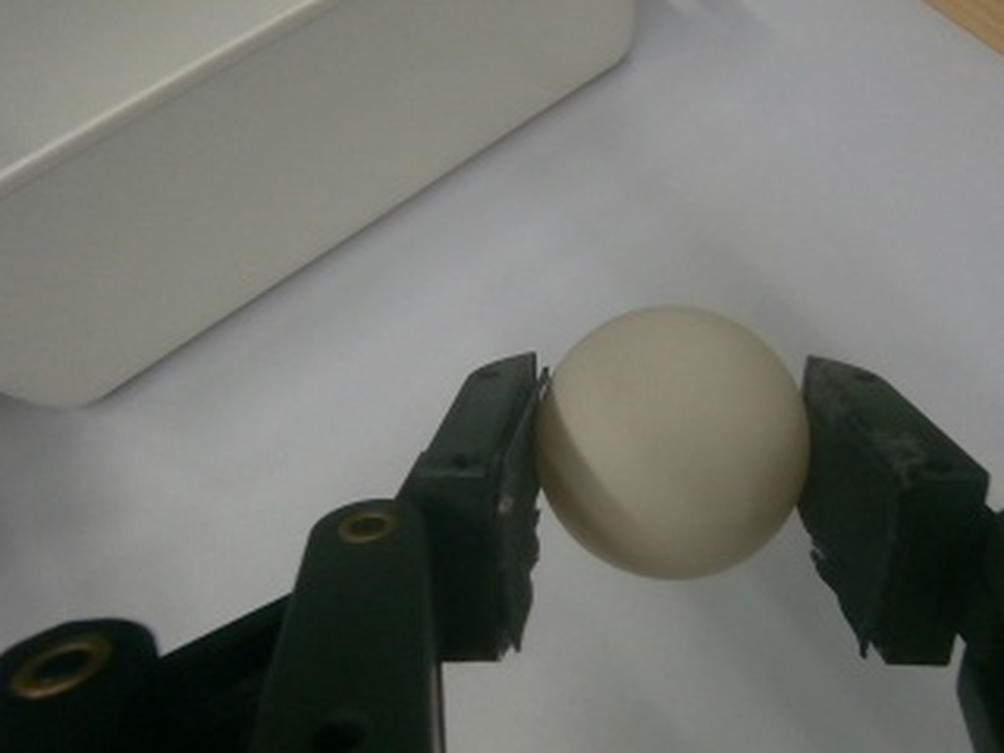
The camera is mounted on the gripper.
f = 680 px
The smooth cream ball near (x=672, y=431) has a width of 3.7 cm.
